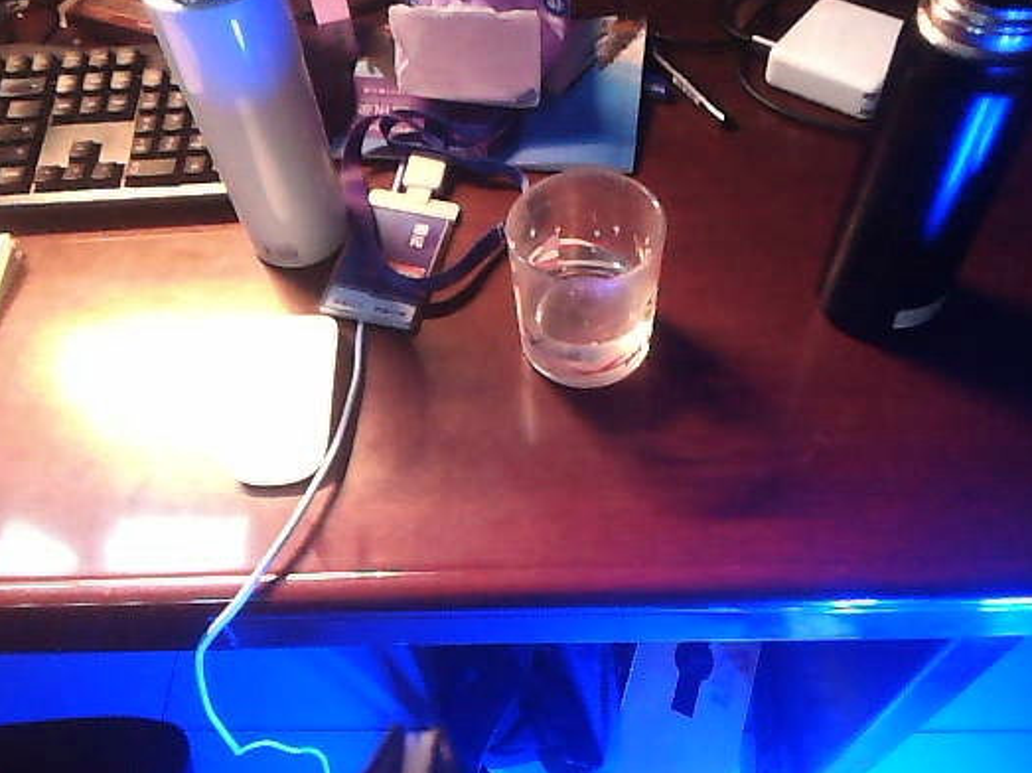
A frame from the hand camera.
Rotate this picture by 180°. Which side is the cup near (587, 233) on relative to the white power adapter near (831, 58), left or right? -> Right.
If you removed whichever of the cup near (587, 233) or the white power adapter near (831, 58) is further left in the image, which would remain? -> The white power adapter.
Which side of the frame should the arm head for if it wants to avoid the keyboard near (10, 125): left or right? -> Right.
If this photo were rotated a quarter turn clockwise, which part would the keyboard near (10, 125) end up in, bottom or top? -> Top.
